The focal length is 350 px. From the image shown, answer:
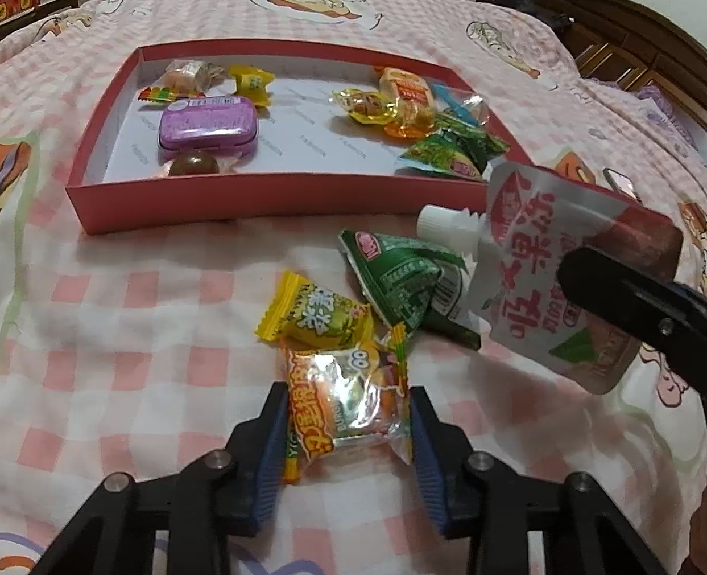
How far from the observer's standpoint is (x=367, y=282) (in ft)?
0.491

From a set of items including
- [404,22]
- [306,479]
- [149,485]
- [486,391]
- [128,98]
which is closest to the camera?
[149,485]

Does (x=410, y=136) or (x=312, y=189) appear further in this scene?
(x=410, y=136)

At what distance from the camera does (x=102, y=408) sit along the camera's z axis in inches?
3.90

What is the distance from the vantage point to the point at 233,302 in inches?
5.56

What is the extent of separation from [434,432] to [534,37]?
4.375 feet

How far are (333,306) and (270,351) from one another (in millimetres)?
31

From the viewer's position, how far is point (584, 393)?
15.1 centimetres

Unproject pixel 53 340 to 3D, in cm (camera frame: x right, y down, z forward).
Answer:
(-12.4, 2.0, 10.3)

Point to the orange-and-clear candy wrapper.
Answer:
(343, 399)

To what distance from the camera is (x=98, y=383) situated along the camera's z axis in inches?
4.11

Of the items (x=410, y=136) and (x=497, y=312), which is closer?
(x=497, y=312)

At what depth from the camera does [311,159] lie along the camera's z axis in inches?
7.74

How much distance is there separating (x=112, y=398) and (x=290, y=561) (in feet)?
0.283

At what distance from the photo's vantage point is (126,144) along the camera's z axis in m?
0.168

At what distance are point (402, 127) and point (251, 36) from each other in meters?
0.278

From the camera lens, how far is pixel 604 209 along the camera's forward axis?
0.268ft

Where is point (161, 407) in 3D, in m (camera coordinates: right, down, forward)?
(-0.070, 0.043, 0.107)
